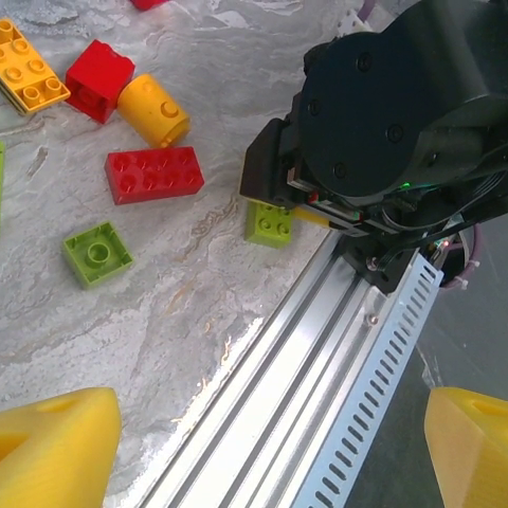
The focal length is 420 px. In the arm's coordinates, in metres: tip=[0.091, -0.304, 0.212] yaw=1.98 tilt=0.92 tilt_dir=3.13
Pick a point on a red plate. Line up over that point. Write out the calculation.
Red plate: at (153, 175)
Spot straight below the gripper: (123, 413)
Error right in the image ~ -0.001 m
Error up in the image ~ 0.158 m
Image right, in the arm's axes = (cos(yaw), sin(yaw)) = (cos(1.98), sin(1.98)) = (-0.398, 0.917)
Image up, in the arm's axes = (-sin(yaw), cos(yaw)) = (-0.917, -0.398)
Move = error right * image right + error up * image up = -0.001 * (-0.398, 0.917) + 0.158 * (-0.917, -0.398) = (-0.144, -0.064) m
Goal = tip + move = (0.091, -0.304) + (-0.144, -0.064) = (-0.053, -0.368) m
Length of the move = sqrt((-0.144)**2 + (-0.064)**2) = 0.158 m
Lined up to begin with (within 0.02 m)? 0.158 >= 0.02, so no
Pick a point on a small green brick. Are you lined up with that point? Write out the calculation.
Small green brick: at (97, 255)
Spot straight below the gripper: (123, 413)
Error right in the image ~ -0.030 m
Error up in the image ~ 0.094 m
Image right, in the arm's axes = (cos(yaw), sin(yaw)) = (cos(1.98), sin(1.98)) = (-0.398, 0.917)
Image up, in the arm's axes = (-sin(yaw), cos(yaw)) = (-0.917, -0.398)
Move = error right * image right + error up * image up = -0.030 * (-0.398, 0.917) + 0.094 * (-0.917, -0.398) = (-0.074, -0.065) m
Goal = tip + move = (0.091, -0.304) + (-0.074, -0.065) = (0.017, -0.369) m
Length of the move = sqrt((-0.074)**2 + (-0.065)**2) = 0.098 m
Lined up (within 0.02 m)? 0.098 >= 0.02, so no
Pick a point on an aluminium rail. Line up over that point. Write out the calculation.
Aluminium rail: at (325, 350)
Spot straight below the gripper: (123, 413)
Error right in the image ~ 0.154 m
Error up in the image ~ 0.049 m
Image right, in the arm's axes = (cos(yaw), sin(yaw)) = (cos(1.98), sin(1.98)) = (-0.398, 0.917)
Image up, in the arm's axes = (-sin(yaw), cos(yaw)) = (-0.917, -0.398)
Move = error right * image right + error up * image up = 0.154 * (-0.398, 0.917) + 0.049 * (-0.917, -0.398) = (-0.106, 0.122) m
Goal = tip + move = (0.091, -0.304) + (-0.106, 0.122) = (-0.015, -0.182) m
Length of the move = sqrt((-0.106)**2 + 0.122**2) = 0.162 m
Lined up to begin with (within 0.02 m)? 0.162 >= 0.02, so no
